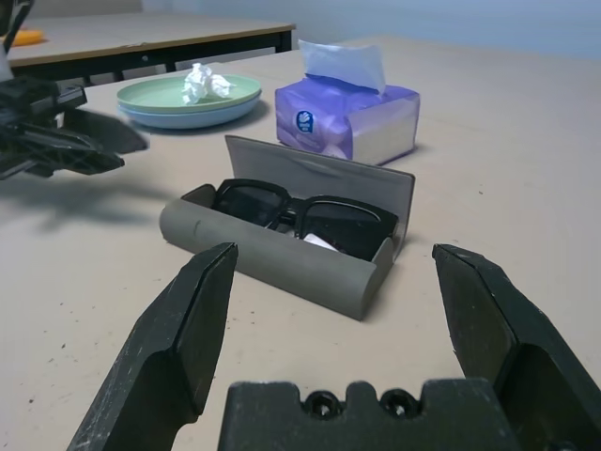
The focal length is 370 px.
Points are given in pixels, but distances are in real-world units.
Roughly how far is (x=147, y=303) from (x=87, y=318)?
3.2 centimetres

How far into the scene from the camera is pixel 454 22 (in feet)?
4.125

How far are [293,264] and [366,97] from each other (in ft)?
0.642

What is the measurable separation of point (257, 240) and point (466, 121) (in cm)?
37.3

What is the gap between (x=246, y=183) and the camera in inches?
11.17

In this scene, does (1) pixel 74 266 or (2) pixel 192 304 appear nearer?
(2) pixel 192 304

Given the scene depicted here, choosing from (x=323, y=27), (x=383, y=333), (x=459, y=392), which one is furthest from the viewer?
(x=323, y=27)

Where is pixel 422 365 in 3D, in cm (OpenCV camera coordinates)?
(6.1, 6.8, 17.9)

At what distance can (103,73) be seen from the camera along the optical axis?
43.49 inches

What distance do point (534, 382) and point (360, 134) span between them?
27.7 cm

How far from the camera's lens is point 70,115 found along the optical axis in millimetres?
277

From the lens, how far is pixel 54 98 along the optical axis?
0.264m

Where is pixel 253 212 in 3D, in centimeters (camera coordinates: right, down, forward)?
(-3.1, -0.9, 26.4)

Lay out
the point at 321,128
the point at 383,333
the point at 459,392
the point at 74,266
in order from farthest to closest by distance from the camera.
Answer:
the point at 321,128 → the point at 74,266 → the point at 383,333 → the point at 459,392

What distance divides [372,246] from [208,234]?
10.5cm

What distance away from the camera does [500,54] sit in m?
0.899

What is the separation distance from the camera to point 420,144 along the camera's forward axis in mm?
412

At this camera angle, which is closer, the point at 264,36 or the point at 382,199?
the point at 382,199

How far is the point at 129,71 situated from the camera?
1183 mm

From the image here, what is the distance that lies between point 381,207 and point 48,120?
24.5cm

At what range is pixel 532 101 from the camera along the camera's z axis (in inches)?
21.75

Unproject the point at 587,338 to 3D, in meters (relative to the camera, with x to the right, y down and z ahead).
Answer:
(0.152, 0.059, 0.192)

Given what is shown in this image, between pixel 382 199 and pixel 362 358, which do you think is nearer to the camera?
pixel 362 358
